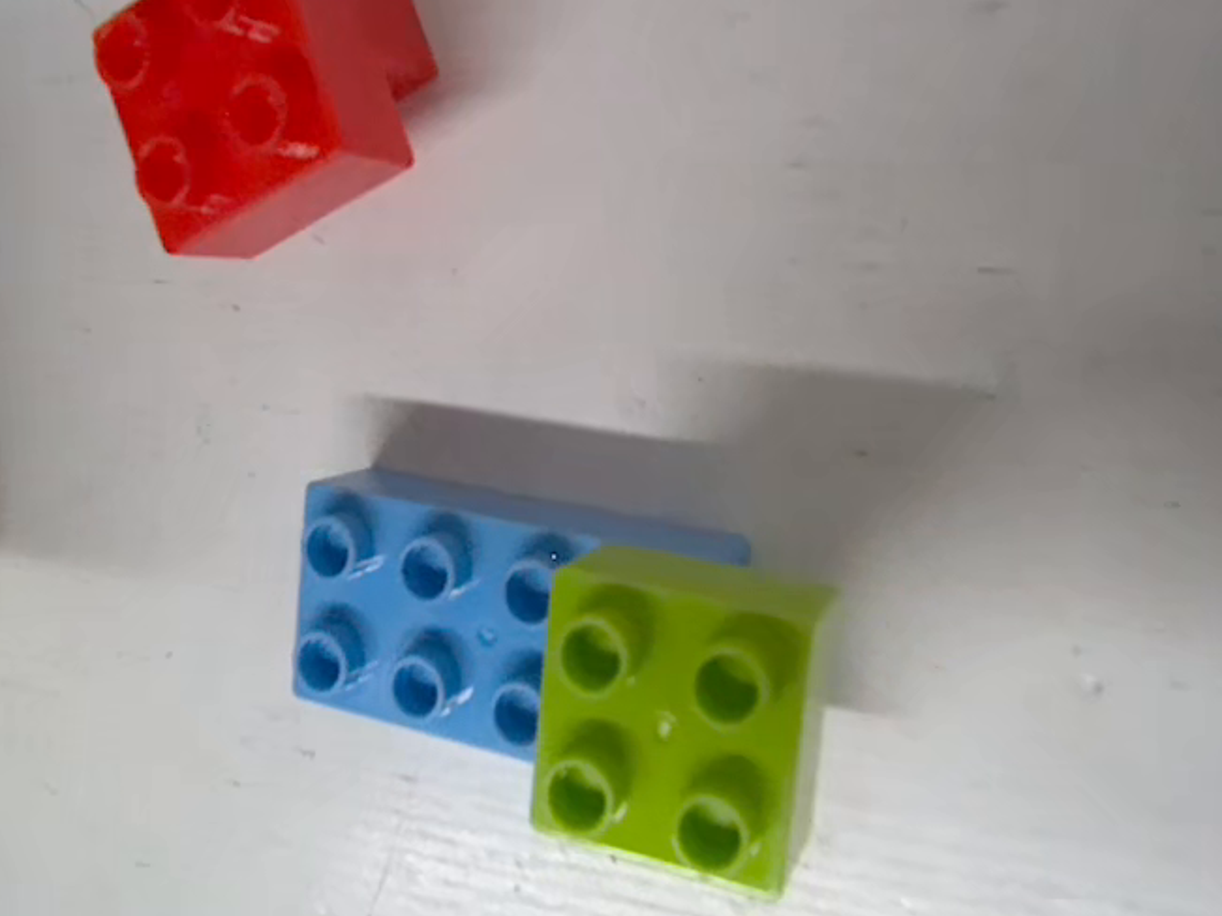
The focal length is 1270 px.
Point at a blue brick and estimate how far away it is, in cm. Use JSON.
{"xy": [425, 601], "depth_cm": 17.3}
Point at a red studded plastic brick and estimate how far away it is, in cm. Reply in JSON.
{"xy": [261, 61], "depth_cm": 16.3}
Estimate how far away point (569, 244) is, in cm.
18.4
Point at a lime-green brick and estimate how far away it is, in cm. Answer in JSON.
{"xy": [674, 764], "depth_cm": 14.8}
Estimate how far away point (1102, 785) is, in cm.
16.4
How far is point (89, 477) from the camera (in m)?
0.224
